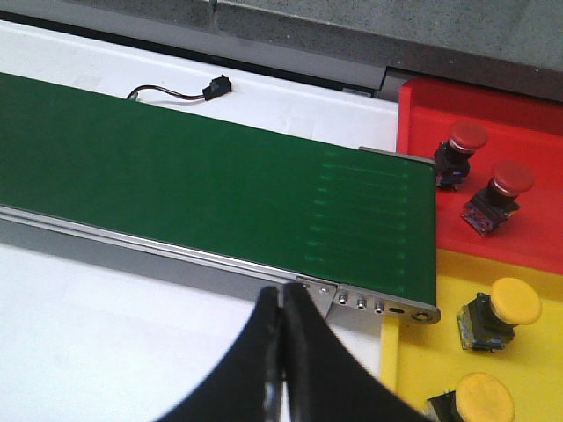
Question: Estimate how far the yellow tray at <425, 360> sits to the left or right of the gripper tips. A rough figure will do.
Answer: 5 inches to the right or so.

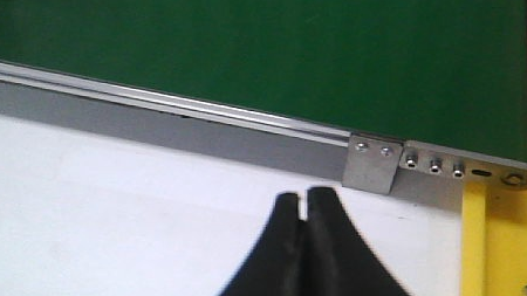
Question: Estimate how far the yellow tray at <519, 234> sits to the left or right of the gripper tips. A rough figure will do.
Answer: 6 inches to the right or so.

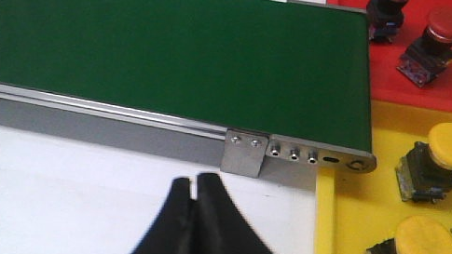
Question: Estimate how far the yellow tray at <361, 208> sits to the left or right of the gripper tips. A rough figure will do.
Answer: 5 inches to the right or so.

